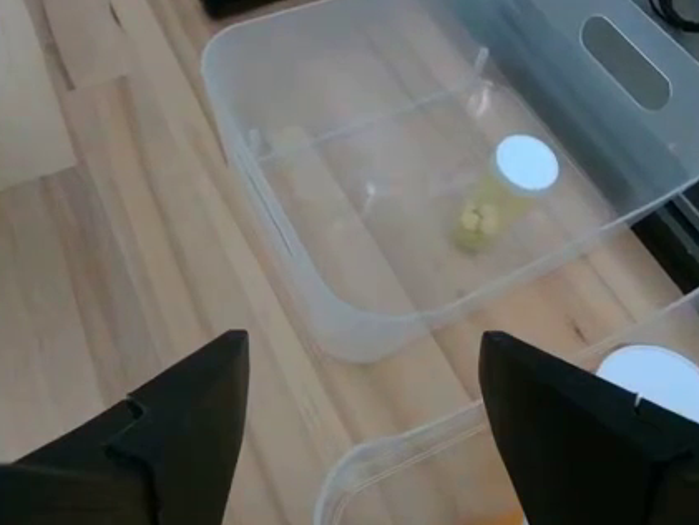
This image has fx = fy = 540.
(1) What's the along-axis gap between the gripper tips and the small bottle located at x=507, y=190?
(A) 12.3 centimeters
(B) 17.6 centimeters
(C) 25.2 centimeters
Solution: (A)
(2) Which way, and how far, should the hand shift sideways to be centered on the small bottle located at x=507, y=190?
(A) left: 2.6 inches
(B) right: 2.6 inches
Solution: (B)
